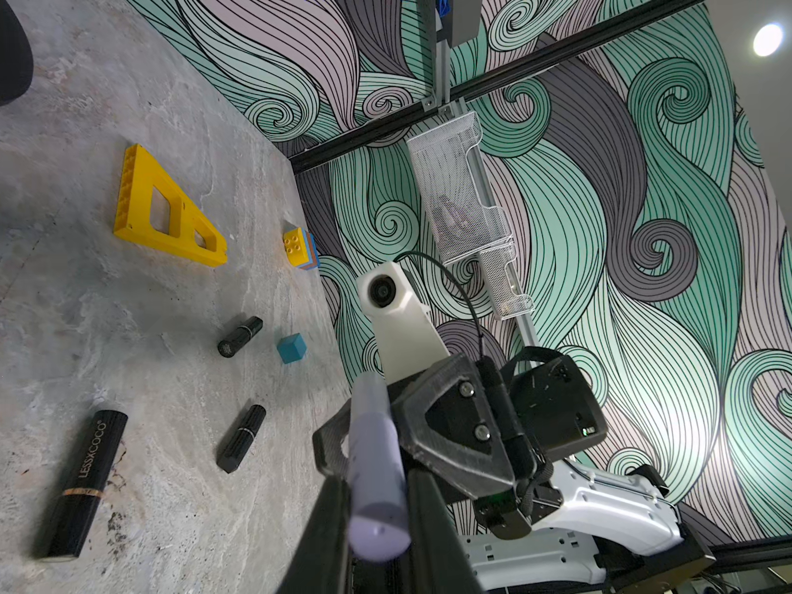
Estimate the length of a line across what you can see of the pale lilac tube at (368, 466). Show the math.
Real size ≈ 1.4 cm
Opposite edges: (348, 468), (402, 464)
Size in the image = sqrt((402 - 348)^2 + (468 - 464)^2) = 54 px
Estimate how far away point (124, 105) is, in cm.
34.2
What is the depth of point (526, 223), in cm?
75.4
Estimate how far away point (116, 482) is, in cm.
23.6
